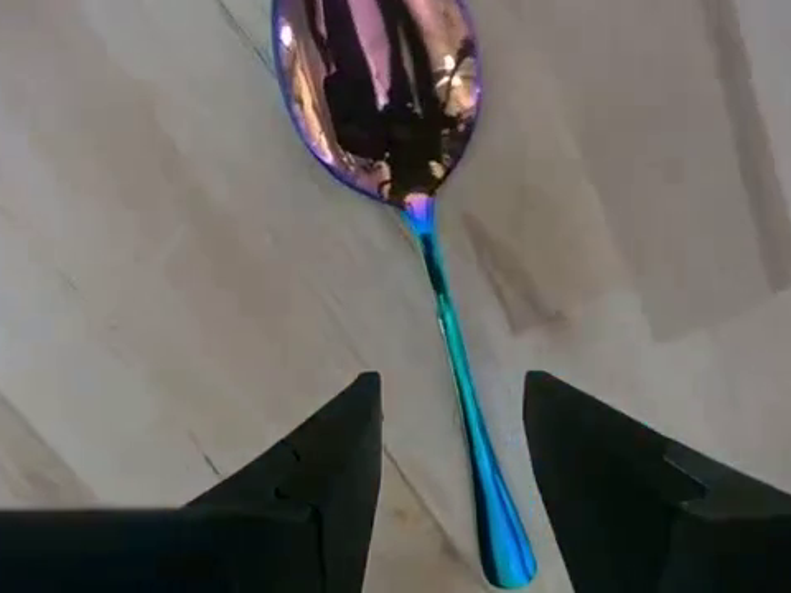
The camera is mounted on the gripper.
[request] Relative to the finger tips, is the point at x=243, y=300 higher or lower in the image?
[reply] higher
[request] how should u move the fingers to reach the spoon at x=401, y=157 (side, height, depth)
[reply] left: 1.0 cm / up: 4.2 cm / forward: 4.0 cm
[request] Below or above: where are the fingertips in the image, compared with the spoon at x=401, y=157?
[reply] below
